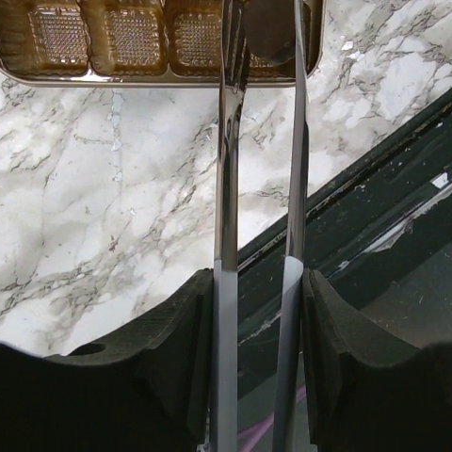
Question for the scene: gripper goes 28 cm ahead in its facing direction — is the gold tin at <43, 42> still beyond it? (Y/N) N.
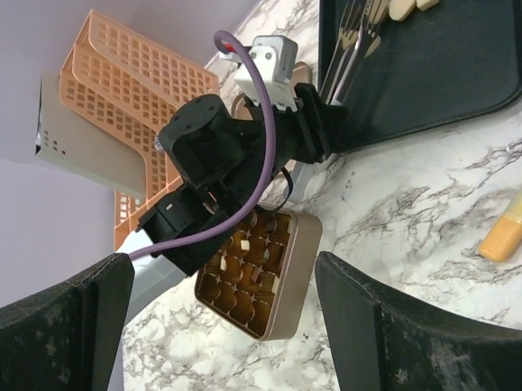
Question for the scene: gripper goes 80 cm ahead in its facing direction — is the black tray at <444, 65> still beyond it? (Y/N) N.
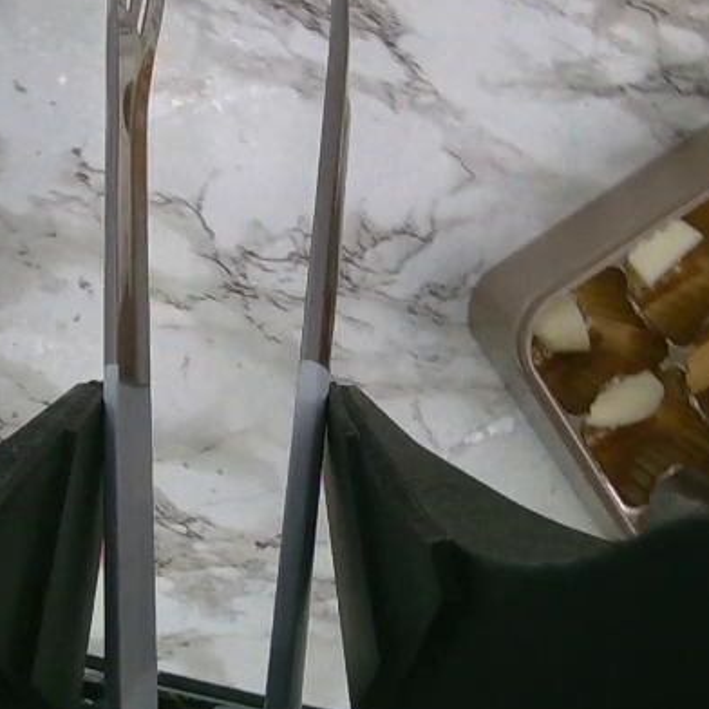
Question for the scene: gripper goes 4 cm ahead in its facing direction — is the cream-white chocolate at <632, 400> still beyond it? (Y/N) Y.
